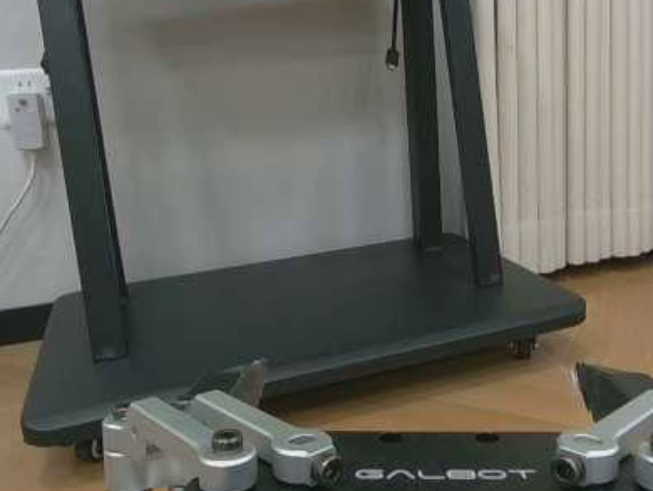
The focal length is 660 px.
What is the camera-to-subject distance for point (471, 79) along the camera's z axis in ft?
3.064

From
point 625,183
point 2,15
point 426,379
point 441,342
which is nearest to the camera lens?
point 441,342

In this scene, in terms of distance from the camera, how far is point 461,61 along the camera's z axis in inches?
36.57

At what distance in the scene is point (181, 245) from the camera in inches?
45.99

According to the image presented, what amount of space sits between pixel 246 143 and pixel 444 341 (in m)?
0.533

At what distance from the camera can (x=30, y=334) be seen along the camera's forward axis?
1.145 metres

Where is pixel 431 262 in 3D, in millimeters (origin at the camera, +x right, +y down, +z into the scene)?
(176, 27, 1089)

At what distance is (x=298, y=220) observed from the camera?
3.963 ft

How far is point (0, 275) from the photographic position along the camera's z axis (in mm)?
1120

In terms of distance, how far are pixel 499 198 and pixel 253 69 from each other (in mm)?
478

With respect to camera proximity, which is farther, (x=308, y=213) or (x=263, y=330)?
(x=308, y=213)

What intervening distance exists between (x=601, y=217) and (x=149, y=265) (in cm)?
82.0

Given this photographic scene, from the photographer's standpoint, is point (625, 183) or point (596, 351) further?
point (625, 183)

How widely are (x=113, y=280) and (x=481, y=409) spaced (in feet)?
1.580

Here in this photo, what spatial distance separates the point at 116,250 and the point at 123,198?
0.148m

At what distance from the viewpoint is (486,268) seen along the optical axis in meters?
0.960

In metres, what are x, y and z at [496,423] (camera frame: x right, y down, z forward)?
(0.204, 0.213, 0.778)

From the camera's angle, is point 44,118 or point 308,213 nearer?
point 44,118

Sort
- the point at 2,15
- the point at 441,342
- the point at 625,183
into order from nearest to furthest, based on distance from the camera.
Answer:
1. the point at 441,342
2. the point at 2,15
3. the point at 625,183

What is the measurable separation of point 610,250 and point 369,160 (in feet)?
1.601

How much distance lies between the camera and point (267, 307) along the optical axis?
0.963 metres

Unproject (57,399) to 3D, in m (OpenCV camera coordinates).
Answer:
(-0.294, 0.169, 0.757)

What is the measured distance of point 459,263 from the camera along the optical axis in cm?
107.6
